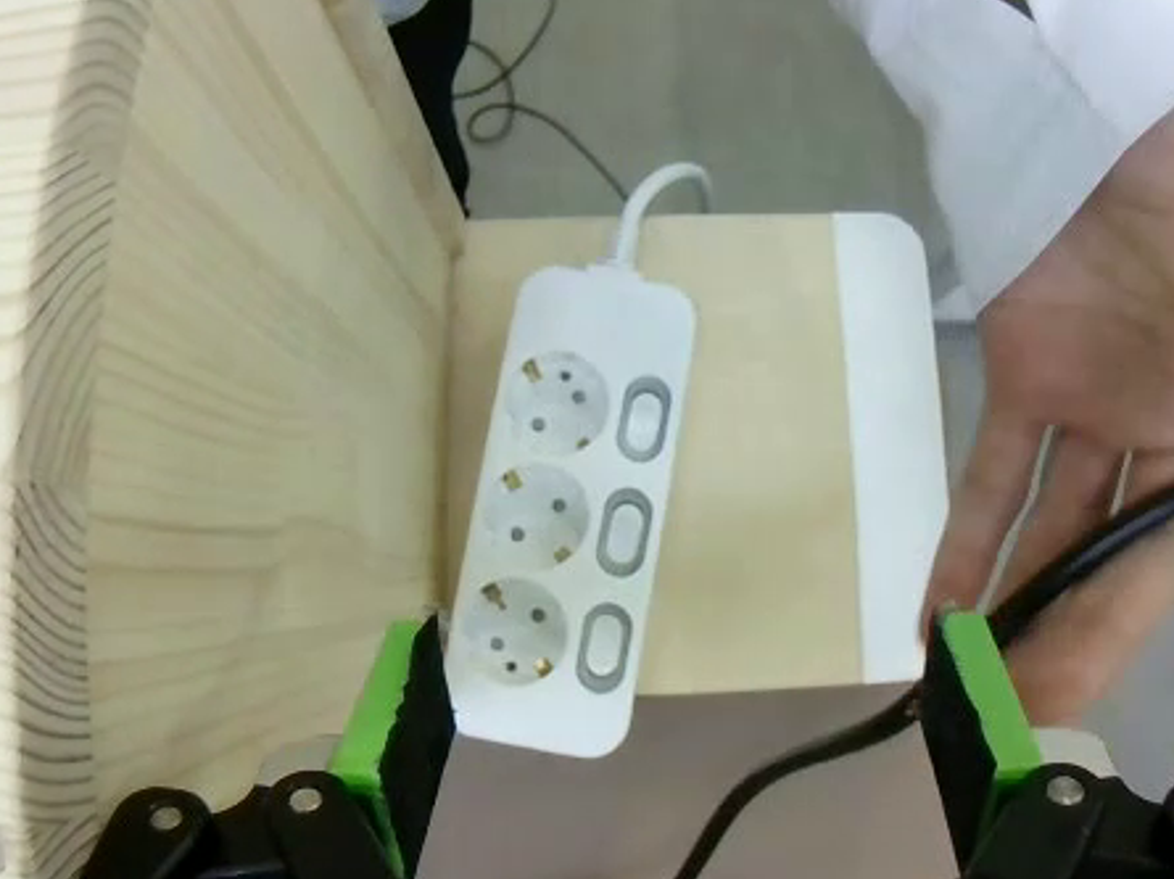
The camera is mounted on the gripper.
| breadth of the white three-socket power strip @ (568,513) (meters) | 0.069 |
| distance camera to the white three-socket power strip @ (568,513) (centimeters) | 33.6 |
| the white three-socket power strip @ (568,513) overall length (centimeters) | 17.8 |
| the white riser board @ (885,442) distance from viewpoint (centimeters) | 38.2 |
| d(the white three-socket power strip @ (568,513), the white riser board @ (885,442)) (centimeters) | 13.4 |
